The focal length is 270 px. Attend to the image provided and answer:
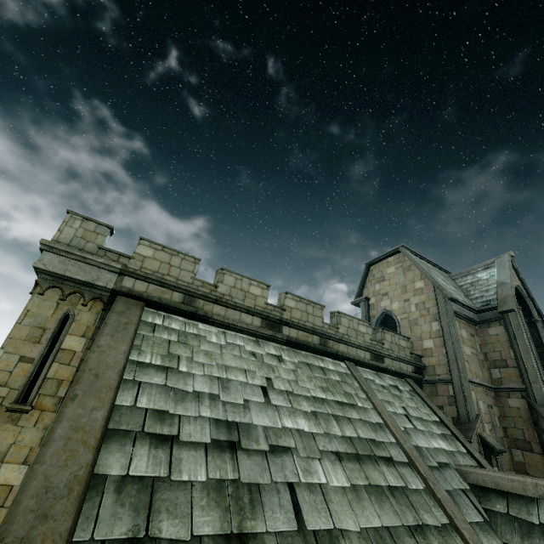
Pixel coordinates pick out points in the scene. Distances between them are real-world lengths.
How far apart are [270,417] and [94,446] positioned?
4.08m

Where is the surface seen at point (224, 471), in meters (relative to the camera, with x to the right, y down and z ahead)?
(-0.94, 3.97, 5.42)

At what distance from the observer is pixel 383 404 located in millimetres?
10695

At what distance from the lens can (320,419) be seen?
8141mm

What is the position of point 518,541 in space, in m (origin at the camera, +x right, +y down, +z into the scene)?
(6.49, 7.07, 7.15)

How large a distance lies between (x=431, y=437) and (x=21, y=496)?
11.9m

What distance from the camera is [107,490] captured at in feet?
14.0

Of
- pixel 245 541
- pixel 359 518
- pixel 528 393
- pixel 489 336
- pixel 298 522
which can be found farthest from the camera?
pixel 489 336

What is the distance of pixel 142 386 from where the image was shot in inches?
244

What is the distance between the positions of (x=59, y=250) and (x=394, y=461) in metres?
11.6

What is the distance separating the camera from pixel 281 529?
5016 mm

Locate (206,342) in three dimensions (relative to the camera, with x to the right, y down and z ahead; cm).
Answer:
(-210, 226, 867)

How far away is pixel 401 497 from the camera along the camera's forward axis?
7.02 metres

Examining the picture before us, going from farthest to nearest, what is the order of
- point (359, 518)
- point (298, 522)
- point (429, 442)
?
point (429, 442), point (359, 518), point (298, 522)

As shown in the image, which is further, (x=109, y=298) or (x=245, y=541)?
(x=109, y=298)

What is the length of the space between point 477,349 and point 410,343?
10.8ft

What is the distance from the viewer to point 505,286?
15469mm

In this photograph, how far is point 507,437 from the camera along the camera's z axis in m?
13.0

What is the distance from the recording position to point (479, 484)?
852 cm

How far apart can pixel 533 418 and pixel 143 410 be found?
16481 mm

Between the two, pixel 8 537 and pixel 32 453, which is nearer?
pixel 8 537

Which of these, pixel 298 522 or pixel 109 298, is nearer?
pixel 298 522

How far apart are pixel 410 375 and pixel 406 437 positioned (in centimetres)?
528
